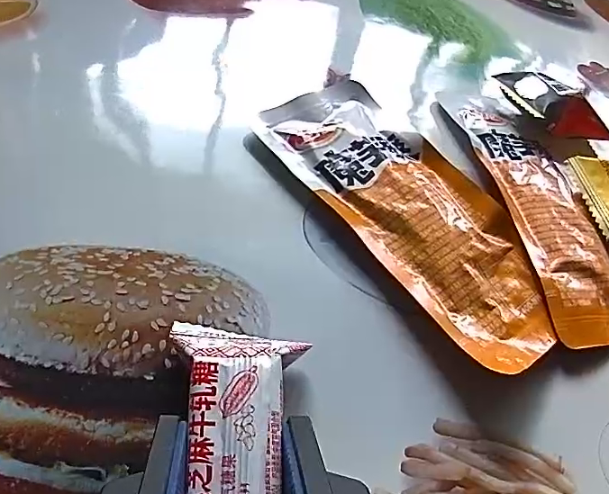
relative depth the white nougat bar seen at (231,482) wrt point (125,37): -0.12 m
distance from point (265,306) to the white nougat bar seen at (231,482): 0.06 m
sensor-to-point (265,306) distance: 0.15 m
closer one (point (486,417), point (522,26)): point (486,417)
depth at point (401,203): 0.17 m
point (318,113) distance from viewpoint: 0.20 m
